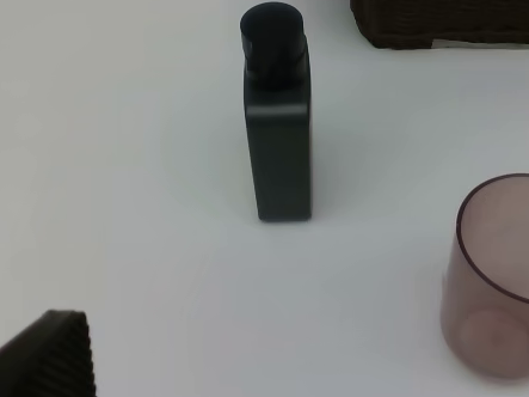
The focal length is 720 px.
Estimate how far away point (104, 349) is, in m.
0.387
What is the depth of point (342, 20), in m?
0.555
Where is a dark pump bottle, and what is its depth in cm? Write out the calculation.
Location: (276, 78)
Edges: (245, 113), (311, 110)
Size in pixels = sqrt((311 - 245)^2 + (113 - 110)^2) = 66 px
Physical size ≈ 3.2 cm
Depth = focal length * physical size / size in pixels = 720 * 3.2 / 66 = 34.9 cm
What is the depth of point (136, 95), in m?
0.509
